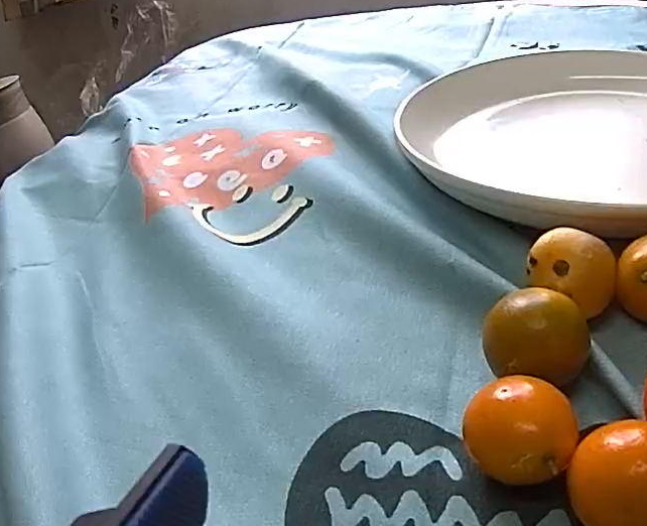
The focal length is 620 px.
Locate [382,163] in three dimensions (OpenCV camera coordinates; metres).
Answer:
(0.034, -0.059, 0.365)

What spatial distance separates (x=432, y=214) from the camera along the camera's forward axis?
0.32 meters

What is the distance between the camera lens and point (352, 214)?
32.7 centimetres

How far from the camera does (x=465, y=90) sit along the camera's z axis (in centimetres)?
41.8

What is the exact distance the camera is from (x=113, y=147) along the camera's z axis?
471 mm

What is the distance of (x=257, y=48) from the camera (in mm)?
656

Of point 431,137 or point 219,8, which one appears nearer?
point 431,137

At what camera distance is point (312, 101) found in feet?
1.52

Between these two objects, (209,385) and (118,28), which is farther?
(118,28)

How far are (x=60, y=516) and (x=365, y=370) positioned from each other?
13.1 cm

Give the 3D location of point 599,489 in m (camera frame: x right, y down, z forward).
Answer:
(0.072, 0.061, 0.146)

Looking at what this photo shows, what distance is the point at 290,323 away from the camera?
0.27 metres

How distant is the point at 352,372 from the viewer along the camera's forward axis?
24.1cm

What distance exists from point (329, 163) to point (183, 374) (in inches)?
6.74

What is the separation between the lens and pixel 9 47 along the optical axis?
1342 millimetres

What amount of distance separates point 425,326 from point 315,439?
7.0 cm

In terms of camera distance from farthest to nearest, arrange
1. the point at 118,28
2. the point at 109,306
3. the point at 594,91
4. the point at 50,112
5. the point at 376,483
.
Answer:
the point at 50,112 > the point at 118,28 > the point at 594,91 > the point at 109,306 > the point at 376,483

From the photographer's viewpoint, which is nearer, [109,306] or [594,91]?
[109,306]

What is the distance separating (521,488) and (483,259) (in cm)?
12.3

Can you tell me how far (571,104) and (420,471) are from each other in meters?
0.31

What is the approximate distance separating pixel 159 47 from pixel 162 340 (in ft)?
3.40

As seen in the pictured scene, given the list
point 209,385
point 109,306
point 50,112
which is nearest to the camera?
point 209,385

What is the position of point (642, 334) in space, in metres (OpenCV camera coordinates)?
(0.125, 0.028, 0.220)
